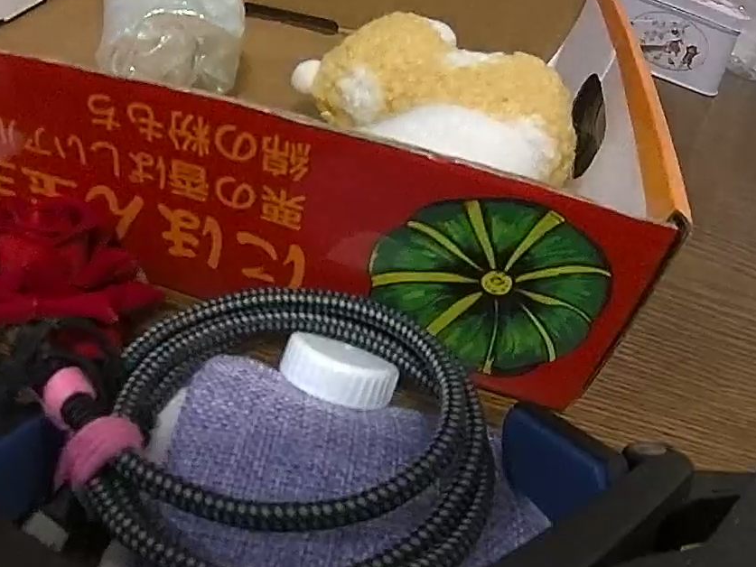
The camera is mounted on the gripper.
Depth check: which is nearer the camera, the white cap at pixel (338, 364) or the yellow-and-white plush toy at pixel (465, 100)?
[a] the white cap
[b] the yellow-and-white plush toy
a
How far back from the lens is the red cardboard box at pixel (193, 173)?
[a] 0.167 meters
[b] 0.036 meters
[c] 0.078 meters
a
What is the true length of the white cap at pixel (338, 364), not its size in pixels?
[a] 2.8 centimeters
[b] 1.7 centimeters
a
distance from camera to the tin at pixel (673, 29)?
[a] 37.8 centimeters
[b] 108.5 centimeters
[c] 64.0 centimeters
a
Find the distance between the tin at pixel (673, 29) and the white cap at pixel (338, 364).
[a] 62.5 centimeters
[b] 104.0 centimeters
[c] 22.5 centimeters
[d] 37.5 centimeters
d
